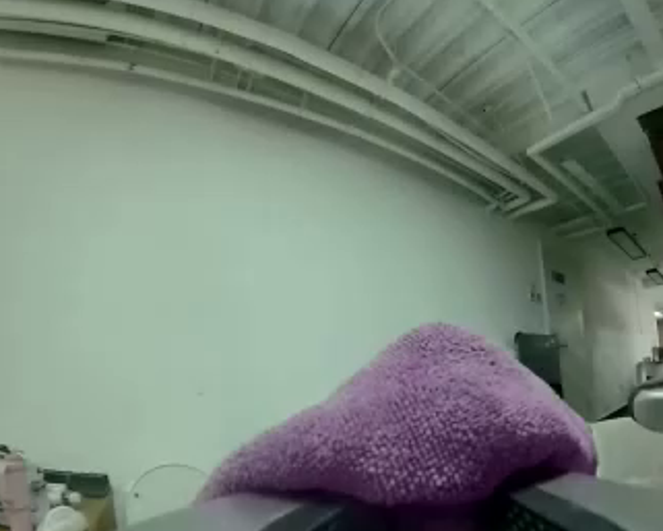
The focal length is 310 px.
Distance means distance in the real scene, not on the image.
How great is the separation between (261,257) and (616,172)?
2.572m

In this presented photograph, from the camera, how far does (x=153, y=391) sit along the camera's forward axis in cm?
122.0

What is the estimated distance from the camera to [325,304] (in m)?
1.619

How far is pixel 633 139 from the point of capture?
1403mm

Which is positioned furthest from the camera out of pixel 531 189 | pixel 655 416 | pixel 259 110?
pixel 531 189

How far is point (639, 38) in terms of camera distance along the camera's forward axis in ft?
3.220

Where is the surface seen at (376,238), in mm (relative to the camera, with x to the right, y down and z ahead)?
(263, -162, 1848)

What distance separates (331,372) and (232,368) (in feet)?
1.554

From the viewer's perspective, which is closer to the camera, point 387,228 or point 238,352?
point 238,352

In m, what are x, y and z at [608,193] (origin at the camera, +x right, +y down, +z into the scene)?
(2.227, -0.680, 1.927)

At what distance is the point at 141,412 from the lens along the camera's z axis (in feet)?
3.857

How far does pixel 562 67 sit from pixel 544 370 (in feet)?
6.931

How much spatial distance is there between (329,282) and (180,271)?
2.324 feet

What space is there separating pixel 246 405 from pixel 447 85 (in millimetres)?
2064

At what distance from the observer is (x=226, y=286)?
4.791 ft

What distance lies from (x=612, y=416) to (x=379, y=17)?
15.001ft

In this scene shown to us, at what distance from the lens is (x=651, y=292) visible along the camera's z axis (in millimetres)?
3370

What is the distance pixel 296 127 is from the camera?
182.6 cm

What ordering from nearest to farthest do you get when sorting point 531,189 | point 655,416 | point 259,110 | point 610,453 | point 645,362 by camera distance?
point 655,416 → point 610,453 → point 259,110 → point 531,189 → point 645,362

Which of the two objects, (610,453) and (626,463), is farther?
(610,453)

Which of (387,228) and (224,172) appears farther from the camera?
(387,228)

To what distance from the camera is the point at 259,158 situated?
1.685m

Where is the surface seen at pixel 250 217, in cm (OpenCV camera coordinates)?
(-39.8, -23.3, 158.7)
